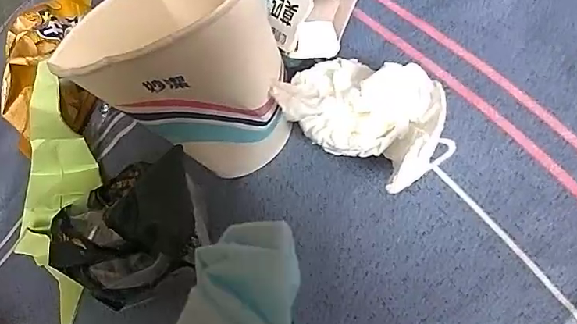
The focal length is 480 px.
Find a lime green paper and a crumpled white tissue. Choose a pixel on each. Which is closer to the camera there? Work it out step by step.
Lime green paper: at (52, 169), depth ≈ 23.1 cm
Crumpled white tissue: at (365, 111), depth ≈ 16.3 cm
Compare the depths: 16.3 < 23.1
Closer to the camera: crumpled white tissue
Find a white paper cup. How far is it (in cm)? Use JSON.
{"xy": [185, 68], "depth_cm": 15.3}
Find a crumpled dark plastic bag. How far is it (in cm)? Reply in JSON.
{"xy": [130, 232], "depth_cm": 17.0}
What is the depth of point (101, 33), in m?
0.163
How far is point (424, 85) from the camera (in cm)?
15.2
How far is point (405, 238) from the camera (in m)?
0.160
